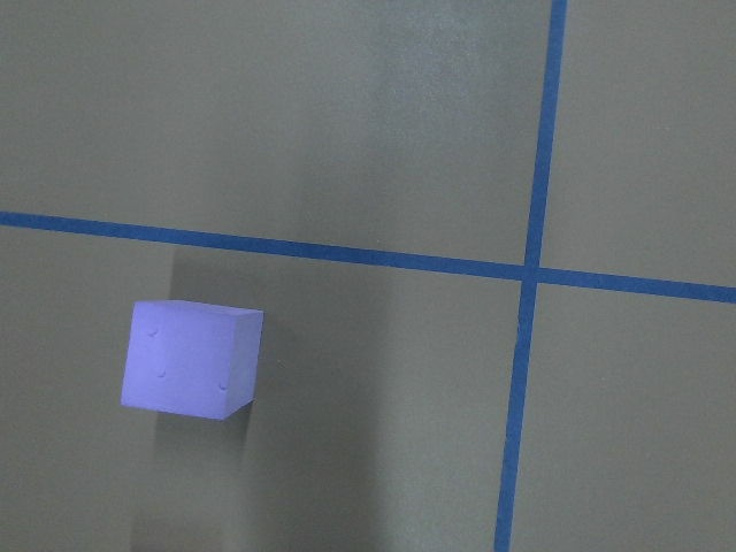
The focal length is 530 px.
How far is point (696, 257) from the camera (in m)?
0.347
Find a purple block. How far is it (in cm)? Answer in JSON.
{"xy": [192, 351], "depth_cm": 30.5}
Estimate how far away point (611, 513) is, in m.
0.345
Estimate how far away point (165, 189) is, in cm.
37.1
